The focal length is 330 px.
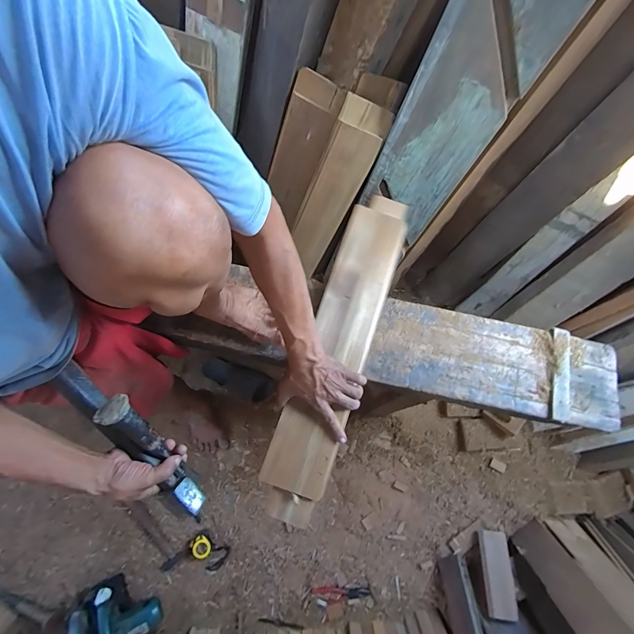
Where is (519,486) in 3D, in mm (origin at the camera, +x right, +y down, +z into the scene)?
(678, 571, 1106)

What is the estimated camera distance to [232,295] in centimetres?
62.6

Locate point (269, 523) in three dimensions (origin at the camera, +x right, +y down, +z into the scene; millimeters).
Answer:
(-164, 708, 1115)

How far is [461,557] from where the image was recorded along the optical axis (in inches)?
41.05

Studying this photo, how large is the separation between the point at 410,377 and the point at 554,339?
1.062 feet

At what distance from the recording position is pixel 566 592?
877 mm

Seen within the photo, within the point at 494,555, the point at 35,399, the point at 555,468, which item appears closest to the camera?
the point at 35,399

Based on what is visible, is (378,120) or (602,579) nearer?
(378,120)

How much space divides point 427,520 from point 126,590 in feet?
3.257

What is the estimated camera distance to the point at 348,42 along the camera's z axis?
0.693 m

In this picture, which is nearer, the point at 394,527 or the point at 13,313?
the point at 13,313

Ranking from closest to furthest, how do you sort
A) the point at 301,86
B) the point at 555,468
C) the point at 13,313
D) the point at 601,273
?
the point at 13,313, the point at 301,86, the point at 601,273, the point at 555,468

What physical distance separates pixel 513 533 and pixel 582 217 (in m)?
0.971

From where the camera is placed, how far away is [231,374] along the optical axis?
1.215 m

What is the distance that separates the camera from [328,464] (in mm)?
582

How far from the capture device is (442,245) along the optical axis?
1032mm

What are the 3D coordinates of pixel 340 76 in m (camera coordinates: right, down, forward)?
(0.052, -0.518, 0.742)

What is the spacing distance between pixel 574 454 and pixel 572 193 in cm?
86.9

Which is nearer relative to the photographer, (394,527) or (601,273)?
(601,273)

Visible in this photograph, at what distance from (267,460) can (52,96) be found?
0.539 meters

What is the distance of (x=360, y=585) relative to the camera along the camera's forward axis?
1044 mm

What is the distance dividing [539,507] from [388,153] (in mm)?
1186

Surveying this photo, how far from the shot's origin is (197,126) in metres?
0.276
